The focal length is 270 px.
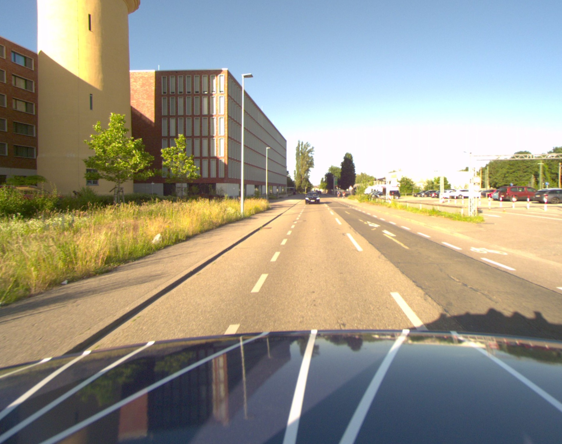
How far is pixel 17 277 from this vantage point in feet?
18.8

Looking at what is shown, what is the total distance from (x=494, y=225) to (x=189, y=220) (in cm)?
1386

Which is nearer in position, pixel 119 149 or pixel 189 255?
pixel 189 255

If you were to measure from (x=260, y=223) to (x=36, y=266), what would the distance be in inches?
397

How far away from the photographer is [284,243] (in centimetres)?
927

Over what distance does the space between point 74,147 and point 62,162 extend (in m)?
1.96

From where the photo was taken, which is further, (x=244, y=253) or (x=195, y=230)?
(x=195, y=230)

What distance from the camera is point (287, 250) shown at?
8085mm

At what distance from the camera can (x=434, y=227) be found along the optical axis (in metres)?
12.7

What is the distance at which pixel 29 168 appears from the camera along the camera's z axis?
40.6 metres

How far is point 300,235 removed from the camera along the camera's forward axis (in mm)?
10704

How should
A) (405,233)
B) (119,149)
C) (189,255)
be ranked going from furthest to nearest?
1. (119,149)
2. (405,233)
3. (189,255)

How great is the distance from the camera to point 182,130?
149ft

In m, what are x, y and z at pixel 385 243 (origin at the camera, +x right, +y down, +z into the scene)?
(3.47, 0.70, 8.61)

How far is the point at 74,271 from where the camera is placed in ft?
18.9

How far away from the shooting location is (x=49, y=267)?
5.37 m

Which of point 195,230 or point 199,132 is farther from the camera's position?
point 199,132

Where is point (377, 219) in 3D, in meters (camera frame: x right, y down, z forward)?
(6.13, -0.16, 16.52)

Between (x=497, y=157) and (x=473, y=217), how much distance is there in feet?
12.4

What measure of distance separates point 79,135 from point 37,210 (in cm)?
2269

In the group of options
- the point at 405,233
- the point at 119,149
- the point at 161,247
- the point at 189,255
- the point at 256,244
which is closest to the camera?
the point at 189,255

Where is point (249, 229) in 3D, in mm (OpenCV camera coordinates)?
(-1332, 288, 12849)

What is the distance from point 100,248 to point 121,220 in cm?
592
